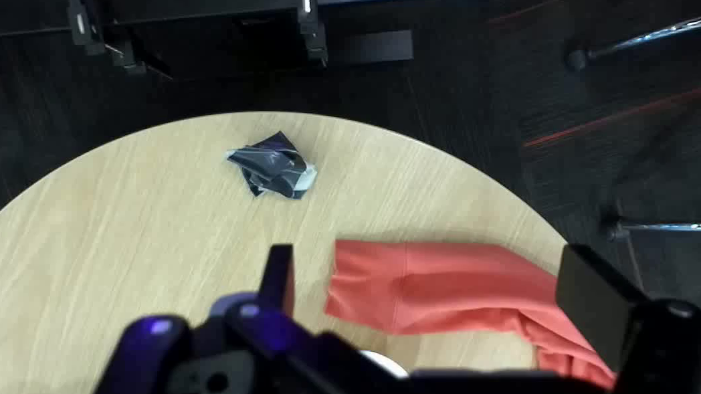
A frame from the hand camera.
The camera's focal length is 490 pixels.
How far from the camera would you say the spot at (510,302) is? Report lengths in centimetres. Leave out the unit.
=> 51.2
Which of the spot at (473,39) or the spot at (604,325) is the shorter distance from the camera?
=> spot at (604,325)
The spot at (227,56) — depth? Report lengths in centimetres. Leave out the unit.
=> 114.7
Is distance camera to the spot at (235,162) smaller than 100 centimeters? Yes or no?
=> yes
